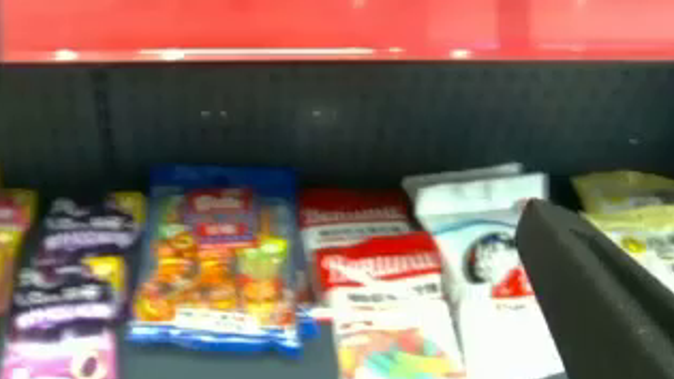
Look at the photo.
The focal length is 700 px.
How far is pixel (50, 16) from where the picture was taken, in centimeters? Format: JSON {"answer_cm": 32}
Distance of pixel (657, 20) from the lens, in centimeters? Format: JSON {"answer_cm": 37}
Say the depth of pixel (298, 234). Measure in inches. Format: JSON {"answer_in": 29}
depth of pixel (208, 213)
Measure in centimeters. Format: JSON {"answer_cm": 71}
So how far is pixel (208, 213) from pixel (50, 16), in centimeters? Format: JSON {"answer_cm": 40}
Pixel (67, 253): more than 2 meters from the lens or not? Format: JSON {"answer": false}
